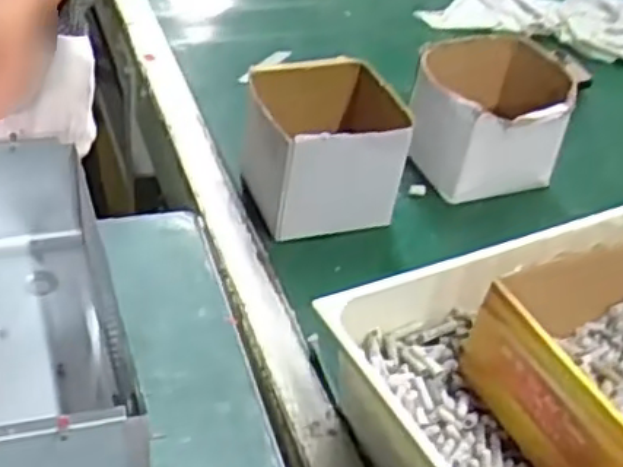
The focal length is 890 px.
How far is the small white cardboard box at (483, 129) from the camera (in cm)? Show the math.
Endpoints: (494, 34), (494, 197)
Physical size ~ 18.2 cm
Apparent size = 197 - 34 = 163 px
Distance = focal length * physical size / apparent size = 890 * 18.2 / 163 = 99.4 cm
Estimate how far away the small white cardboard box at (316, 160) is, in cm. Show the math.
Endpoints: (329, 57), (328, 234)
Physical size ~ 18.5 cm
Apparent size = sqrt((329 - 328)**2 + (234 - 57)**2) = 177 px
Distance = focal length * physical size / apparent size = 890 * 18.5 / 177 = 93.0 cm
